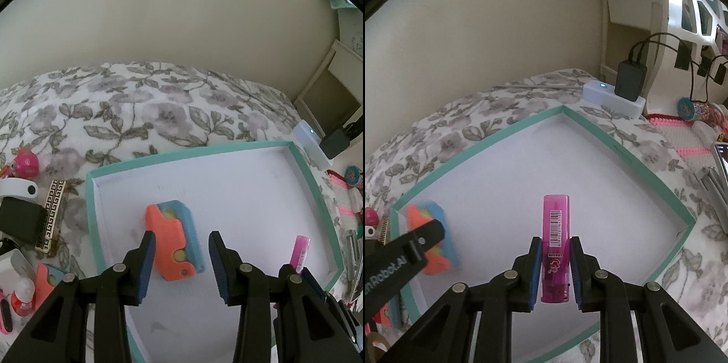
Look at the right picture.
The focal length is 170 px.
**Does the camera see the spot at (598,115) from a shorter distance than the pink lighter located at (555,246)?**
No

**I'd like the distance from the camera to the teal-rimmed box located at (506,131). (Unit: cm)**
21cm

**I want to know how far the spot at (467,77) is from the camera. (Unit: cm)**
37cm

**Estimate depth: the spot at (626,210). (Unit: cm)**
16cm

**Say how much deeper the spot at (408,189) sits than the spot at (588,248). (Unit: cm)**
7cm

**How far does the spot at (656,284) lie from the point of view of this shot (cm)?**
6cm

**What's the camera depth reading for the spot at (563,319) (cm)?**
11cm

